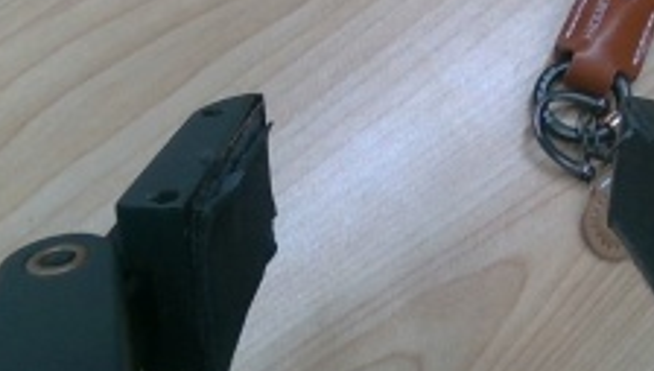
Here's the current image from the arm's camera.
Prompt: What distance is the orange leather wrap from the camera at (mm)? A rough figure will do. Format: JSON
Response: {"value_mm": 176}

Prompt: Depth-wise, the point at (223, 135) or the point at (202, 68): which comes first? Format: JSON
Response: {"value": "point at (223, 135)"}

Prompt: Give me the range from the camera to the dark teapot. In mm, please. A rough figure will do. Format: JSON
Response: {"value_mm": null}

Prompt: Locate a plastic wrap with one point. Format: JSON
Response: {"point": null}

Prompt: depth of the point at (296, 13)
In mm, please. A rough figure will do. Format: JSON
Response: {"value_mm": 194}

